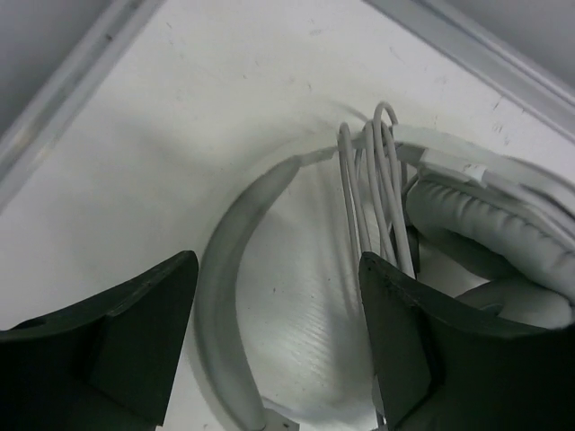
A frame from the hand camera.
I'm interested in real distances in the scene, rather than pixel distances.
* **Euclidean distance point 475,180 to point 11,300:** 27.0 cm
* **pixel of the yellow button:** not in this picture
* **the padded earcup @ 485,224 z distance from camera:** 16.8 cm
